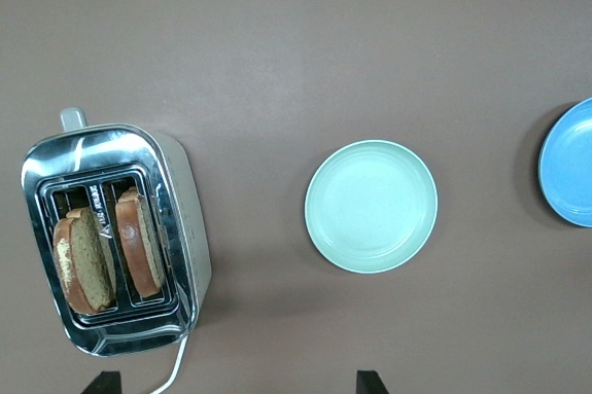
Bucketing x into two bins where bin 0 is the left half, which does the toaster fall in, column 0 or column 1? Format: JSON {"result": "column 0"}
Is the pixel column number of the toaster lower than that of the image's centre column? Format: JSON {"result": "yes"}
